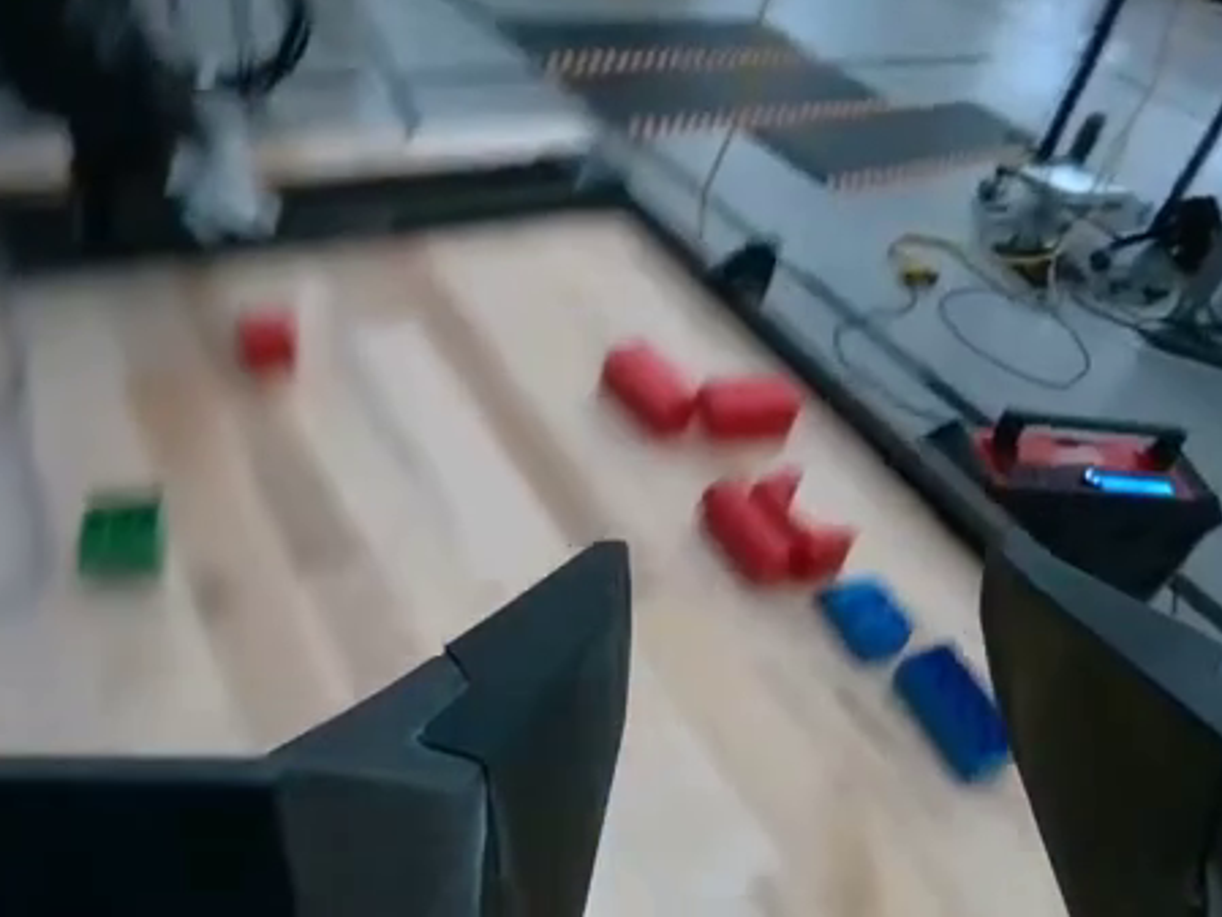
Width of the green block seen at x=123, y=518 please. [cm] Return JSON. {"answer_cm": 3.6}
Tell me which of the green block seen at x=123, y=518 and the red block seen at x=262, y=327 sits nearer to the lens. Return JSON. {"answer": "green block"}
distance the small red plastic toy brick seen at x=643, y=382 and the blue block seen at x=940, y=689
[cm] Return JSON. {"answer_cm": 25.8}
